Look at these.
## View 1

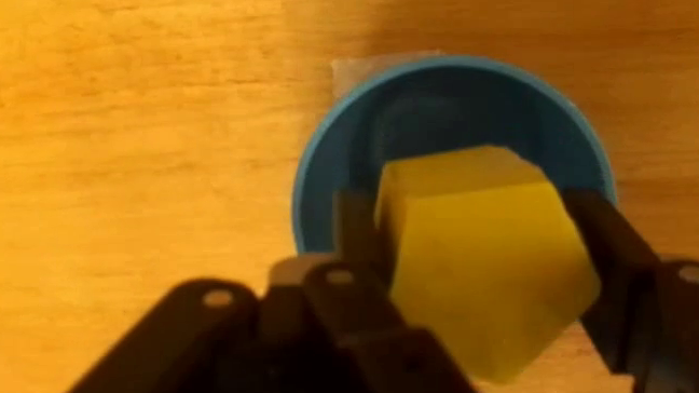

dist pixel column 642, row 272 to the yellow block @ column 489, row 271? 2.6 centimetres
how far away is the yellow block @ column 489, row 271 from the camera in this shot I'd estimate 14.3 centimetres.
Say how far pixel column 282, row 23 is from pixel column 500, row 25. Around 7.5 centimetres.
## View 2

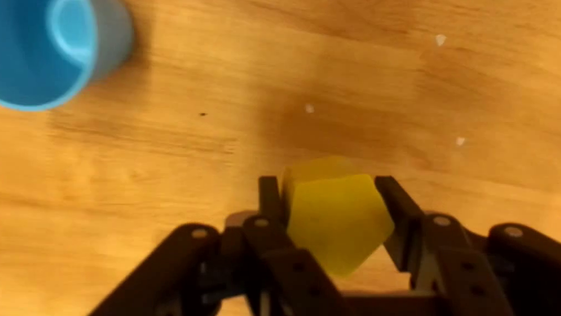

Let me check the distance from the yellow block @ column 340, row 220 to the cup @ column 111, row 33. Just about 16.1 centimetres.
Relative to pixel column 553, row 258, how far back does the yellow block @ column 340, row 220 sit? 3.5 centimetres.
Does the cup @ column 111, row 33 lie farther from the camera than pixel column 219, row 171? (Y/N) N
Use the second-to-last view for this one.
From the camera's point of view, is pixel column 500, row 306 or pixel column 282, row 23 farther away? Probably pixel column 282, row 23.
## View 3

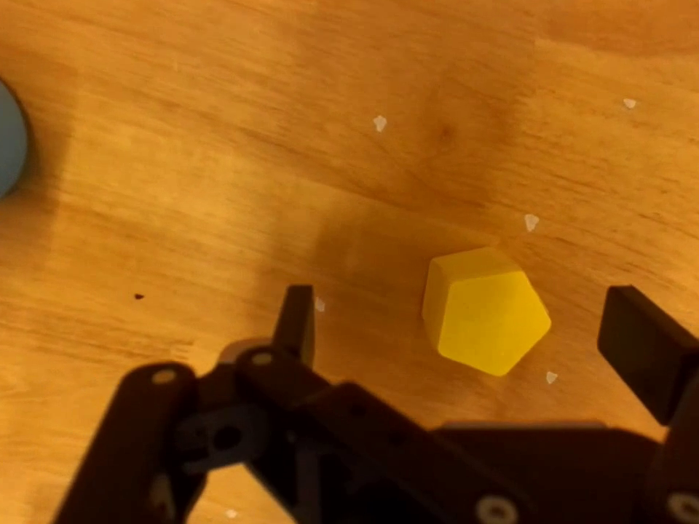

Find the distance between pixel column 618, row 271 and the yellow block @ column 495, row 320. Best guess: 7.4 centimetres.
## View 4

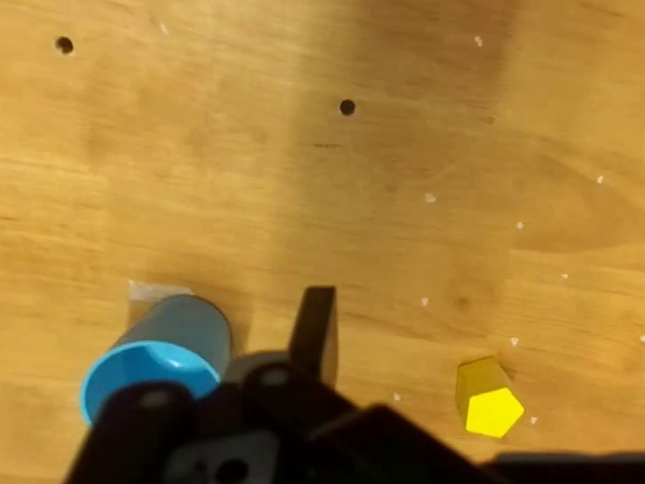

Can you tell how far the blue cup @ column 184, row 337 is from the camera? The depth is 38.1 centimetres.
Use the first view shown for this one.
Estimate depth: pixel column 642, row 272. Roughly 13.6 centimetres from the viewpoint.
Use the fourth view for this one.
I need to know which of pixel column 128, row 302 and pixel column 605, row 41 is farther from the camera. My answer is pixel column 128, row 302.
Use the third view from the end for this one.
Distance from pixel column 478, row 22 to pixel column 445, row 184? Straight line: 11.0 centimetres.
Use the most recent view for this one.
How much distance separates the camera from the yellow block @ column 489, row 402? Depth: 43.5 centimetres.
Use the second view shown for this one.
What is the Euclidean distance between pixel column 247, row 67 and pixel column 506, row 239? Close to 20.0 centimetres.
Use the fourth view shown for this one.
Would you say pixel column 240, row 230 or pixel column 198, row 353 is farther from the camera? Pixel column 240, row 230, by depth.
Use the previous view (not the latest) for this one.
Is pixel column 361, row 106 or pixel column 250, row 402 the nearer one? Pixel column 250, row 402.
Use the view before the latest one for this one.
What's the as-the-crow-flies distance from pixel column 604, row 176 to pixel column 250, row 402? Around 17.6 centimetres, point to point.
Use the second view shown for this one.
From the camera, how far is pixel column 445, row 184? Pixel column 445, row 184 sits about 29.9 centimetres away.
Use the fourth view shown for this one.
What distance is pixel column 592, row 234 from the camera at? Somewhere near 42.5 centimetres.
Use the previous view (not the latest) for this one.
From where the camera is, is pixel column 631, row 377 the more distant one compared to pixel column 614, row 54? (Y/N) N
